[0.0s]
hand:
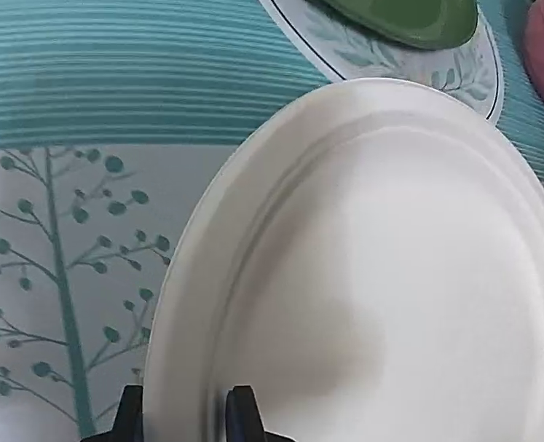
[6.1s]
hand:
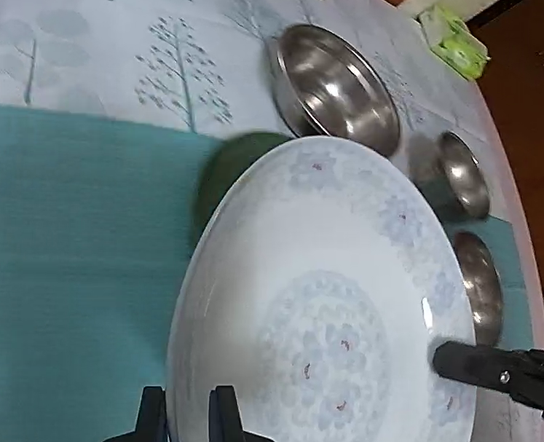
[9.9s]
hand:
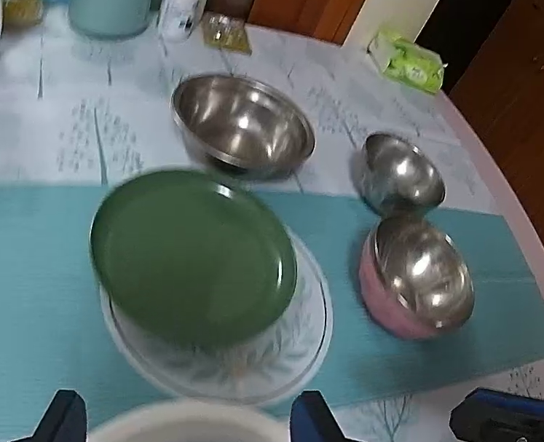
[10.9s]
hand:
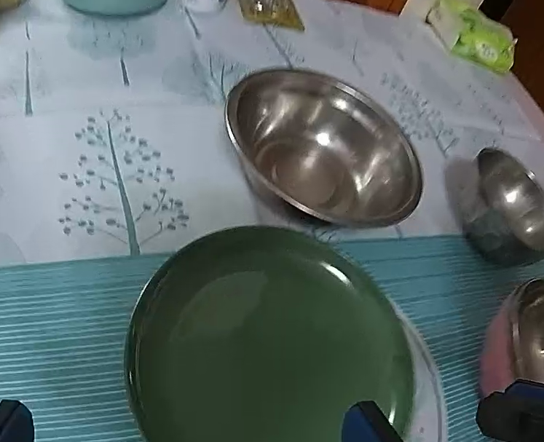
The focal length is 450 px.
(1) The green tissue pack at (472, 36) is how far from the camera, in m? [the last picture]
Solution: about 0.608 meters
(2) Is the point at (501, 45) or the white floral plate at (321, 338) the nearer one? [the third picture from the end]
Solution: the white floral plate at (321, 338)
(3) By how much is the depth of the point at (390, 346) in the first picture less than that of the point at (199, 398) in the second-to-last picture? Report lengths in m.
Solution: 0.148 meters
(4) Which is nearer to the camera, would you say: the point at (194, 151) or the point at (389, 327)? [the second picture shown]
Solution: the point at (389, 327)
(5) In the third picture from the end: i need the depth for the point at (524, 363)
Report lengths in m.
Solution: about 0.182 meters
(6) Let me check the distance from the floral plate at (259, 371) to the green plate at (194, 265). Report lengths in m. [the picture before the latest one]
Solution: about 0.103 meters
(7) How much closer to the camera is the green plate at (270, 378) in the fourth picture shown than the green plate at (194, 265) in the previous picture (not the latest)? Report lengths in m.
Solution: 0.122 meters
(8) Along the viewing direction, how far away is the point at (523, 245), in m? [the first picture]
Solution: about 0.192 meters
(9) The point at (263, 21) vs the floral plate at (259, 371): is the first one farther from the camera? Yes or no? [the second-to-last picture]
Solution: yes
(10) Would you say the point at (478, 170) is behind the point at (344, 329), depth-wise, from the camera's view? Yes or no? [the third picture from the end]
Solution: yes
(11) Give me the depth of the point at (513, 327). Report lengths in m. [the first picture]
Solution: about 0.188 meters
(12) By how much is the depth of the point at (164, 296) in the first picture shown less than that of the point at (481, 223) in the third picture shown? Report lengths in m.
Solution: 0.498 meters
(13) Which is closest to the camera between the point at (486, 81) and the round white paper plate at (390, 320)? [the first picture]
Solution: the round white paper plate at (390, 320)
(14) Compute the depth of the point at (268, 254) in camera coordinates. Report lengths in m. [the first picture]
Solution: about 0.132 meters
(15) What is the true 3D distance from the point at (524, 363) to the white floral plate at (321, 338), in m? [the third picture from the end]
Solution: about 0.106 meters
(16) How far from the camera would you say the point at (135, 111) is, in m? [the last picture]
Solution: about 0.333 meters
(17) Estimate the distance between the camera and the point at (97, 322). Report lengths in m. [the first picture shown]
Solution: about 0.137 meters
